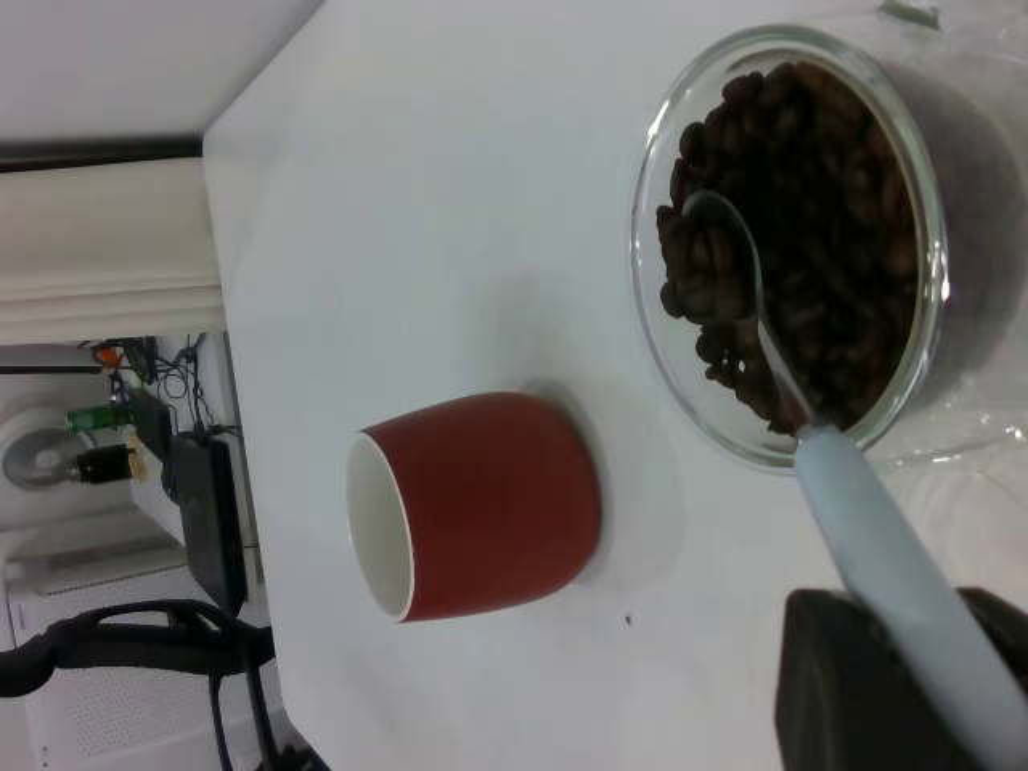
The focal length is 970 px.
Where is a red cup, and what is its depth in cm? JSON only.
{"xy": [473, 493], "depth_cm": 37.9}
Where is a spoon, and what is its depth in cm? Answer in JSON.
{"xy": [961, 683], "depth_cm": 11.3}
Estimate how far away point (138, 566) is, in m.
2.99
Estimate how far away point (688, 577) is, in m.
0.37
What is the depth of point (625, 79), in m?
0.35
